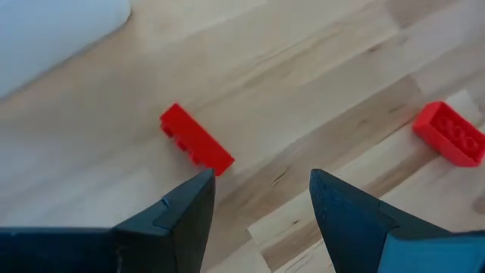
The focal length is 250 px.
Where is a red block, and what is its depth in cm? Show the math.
Position in the image: (195, 142)
Endpoints: (165, 112), (224, 171)
Apparent size = √((224 − 165)² + (171 − 112)²) = 83 px
Real size ≈ 6.6 cm
Depth = focal length × real size / apparent size = 250 × 6.6 / 83 = 19.9 cm
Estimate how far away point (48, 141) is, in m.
0.210
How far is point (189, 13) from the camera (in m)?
0.237
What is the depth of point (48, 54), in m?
0.205
